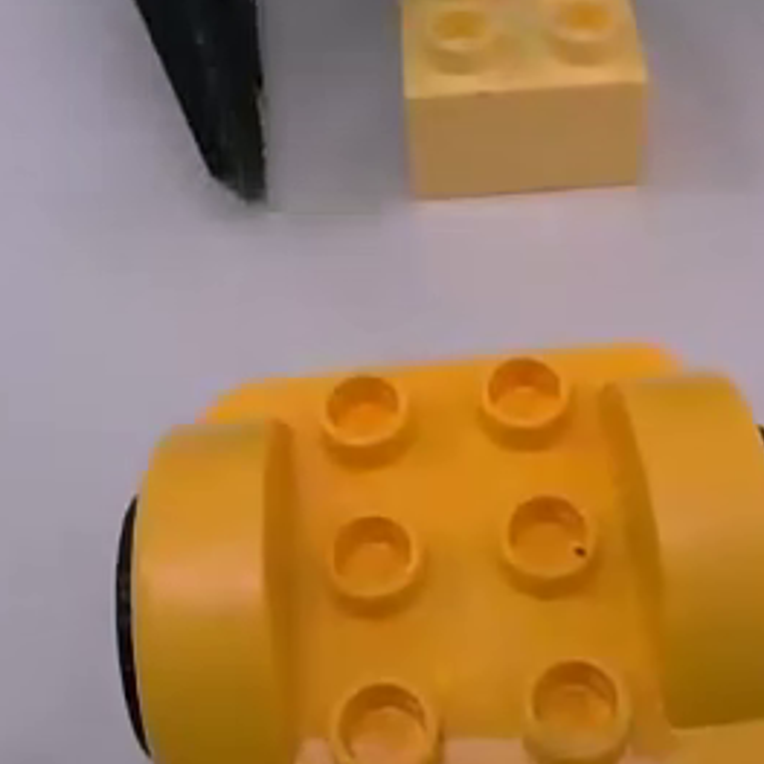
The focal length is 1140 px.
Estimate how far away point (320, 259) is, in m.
0.156
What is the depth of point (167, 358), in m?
0.147
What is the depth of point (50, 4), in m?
0.195
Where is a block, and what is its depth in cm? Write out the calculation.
Position in the image: (521, 42)
Edges: (405, 69), (640, 57)
Size in the image = √((640 - 405)² + (69 - 57)²) = 235 px
Actual size ≈ 3.1 cm
Distance = focal length · actual size / size in the image = 1140 · 3.1 / 235 = 15.0 cm
